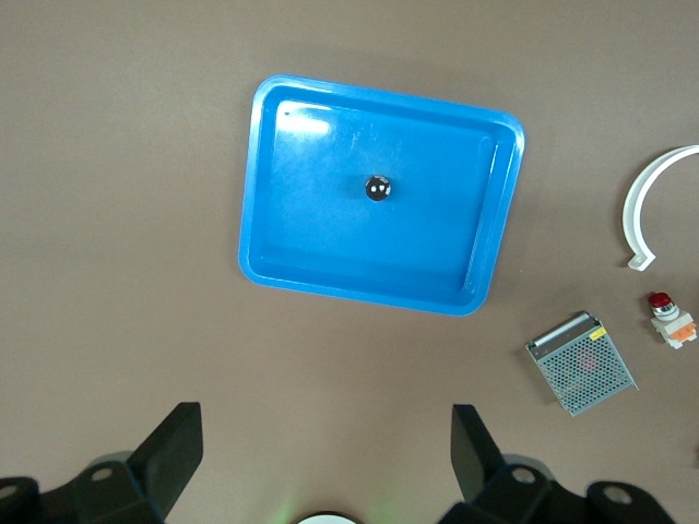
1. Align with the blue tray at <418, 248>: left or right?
Right
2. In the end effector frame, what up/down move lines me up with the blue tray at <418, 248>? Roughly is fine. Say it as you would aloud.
Five centimetres up
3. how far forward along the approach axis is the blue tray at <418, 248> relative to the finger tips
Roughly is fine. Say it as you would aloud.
Forty-two centimetres
